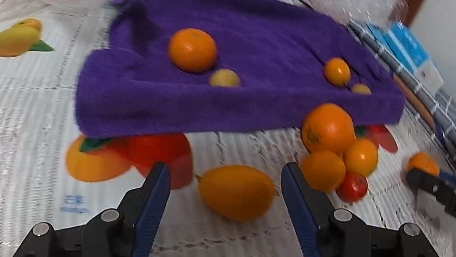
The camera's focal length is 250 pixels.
Not the length, the width: how wide is the oval orange fruit at (236, 192), in cm? Roughly is fine.
4 cm
Measure how far the oval orange fruit at (236, 192) and the small red apple at (353, 186) are from each other. Give it in cm. Roughly is fine.
10 cm
Is the mandarin at (193, 49) farther from the camera than the small red apple at (353, 186), or is it the other way around?
the mandarin
Estimate how far from the lens the yellowish small fruit at (225, 79) is. Give it in cm. Roughly is fine.
19 cm
